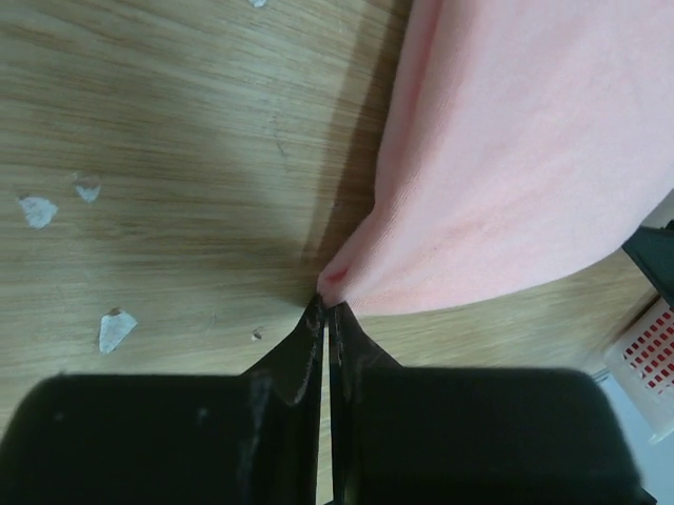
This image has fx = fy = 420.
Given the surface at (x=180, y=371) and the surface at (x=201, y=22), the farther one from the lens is the surface at (x=180, y=371).
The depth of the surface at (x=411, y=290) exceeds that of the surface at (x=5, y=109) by 96 mm.
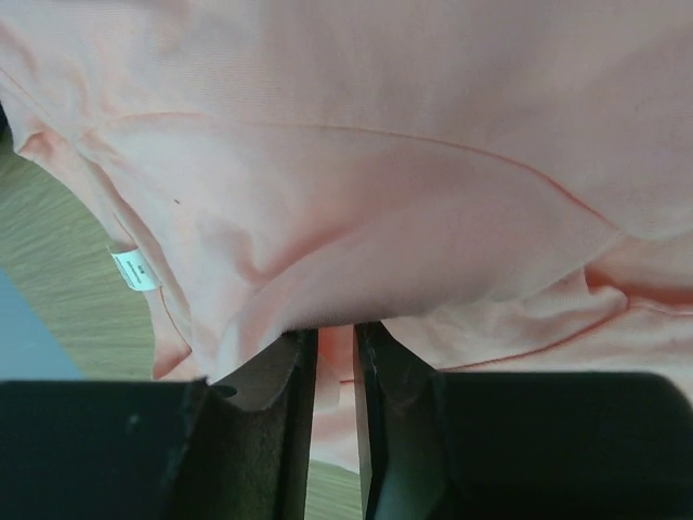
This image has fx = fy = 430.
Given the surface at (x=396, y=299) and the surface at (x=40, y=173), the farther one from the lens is the surface at (x=40, y=173).
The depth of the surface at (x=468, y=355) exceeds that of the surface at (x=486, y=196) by 32 mm.
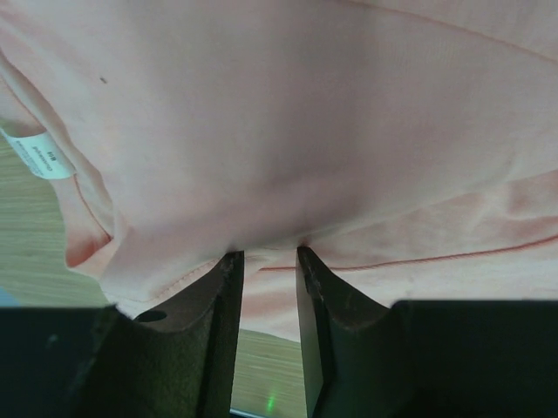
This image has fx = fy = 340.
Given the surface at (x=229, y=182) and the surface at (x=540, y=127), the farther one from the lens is the surface at (x=229, y=182).
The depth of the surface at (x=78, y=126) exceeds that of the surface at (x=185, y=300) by 65 mm.
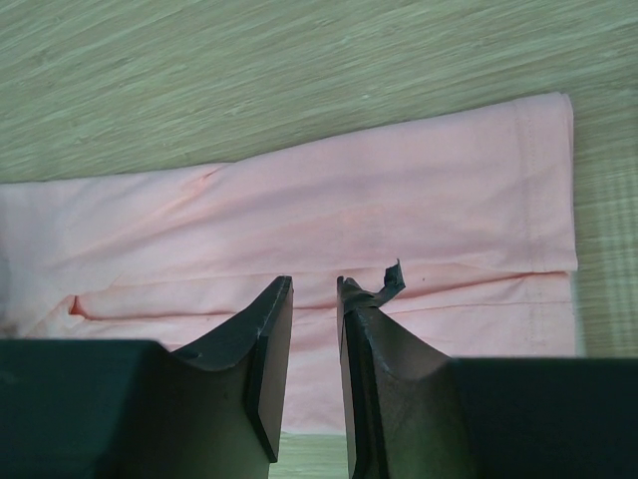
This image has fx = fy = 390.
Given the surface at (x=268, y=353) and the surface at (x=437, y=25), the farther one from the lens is the surface at (x=437, y=25).
